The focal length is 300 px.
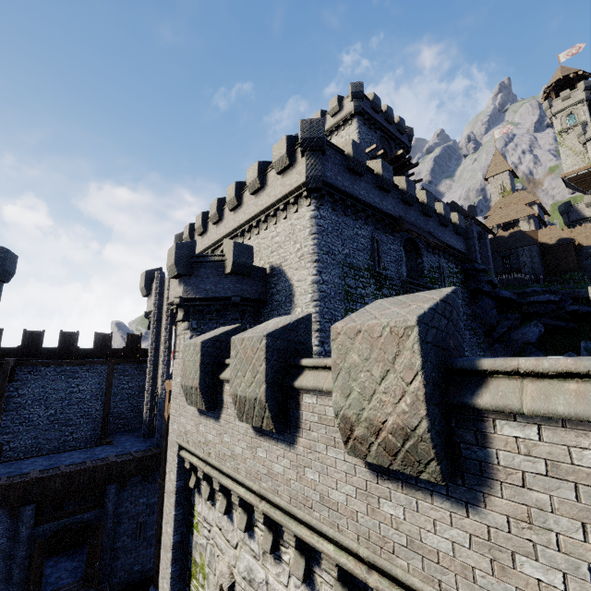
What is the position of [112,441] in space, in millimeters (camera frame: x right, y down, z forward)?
(-11117, 8877, 17922)

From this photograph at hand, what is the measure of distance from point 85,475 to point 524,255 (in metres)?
46.4

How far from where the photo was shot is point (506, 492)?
2.93 m

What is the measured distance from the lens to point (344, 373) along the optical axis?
399 centimetres

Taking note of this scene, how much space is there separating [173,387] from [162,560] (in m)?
5.26

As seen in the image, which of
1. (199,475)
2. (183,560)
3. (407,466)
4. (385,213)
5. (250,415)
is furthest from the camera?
(385,213)

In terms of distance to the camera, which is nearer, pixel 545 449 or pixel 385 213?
pixel 545 449

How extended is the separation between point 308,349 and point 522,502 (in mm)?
3946

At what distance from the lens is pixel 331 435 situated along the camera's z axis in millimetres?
4707

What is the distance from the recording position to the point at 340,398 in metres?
4.00

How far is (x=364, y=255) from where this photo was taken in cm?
1803

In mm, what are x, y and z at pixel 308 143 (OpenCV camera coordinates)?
(719, -8161, 15875)

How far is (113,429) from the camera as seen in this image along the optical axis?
20.8m

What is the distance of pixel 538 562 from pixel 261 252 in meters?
18.0

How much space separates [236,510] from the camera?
24.2ft

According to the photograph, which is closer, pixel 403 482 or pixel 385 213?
pixel 403 482

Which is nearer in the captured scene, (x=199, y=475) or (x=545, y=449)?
(x=545, y=449)

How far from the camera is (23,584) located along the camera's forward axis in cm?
1217

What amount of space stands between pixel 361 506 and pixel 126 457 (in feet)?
51.6

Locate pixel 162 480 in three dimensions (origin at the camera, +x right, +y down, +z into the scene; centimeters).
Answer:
(-590, 819, 1307)

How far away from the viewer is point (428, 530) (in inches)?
135

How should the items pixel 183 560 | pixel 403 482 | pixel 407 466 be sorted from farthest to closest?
pixel 183 560
pixel 403 482
pixel 407 466

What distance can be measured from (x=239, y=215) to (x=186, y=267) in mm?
6464
